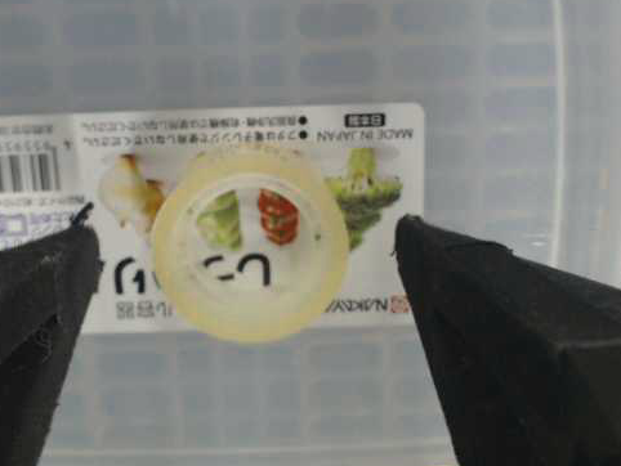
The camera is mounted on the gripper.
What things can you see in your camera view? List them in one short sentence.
I can see two black gripper fingers, a yellowish translucent ring that looks like a roll of tape, and a clear plastic container with a printed label.
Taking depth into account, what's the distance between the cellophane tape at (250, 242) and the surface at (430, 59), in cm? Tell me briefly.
The distance is about 5.8 cm.
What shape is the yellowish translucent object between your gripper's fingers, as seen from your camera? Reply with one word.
Ring
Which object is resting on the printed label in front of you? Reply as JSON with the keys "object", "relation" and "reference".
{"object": "yellowish translucent ring", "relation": "on", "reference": "printed label"}
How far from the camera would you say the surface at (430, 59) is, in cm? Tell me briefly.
About 18.1 cm.
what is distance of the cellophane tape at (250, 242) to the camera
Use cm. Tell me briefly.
Its depth is about 18.9 cm.
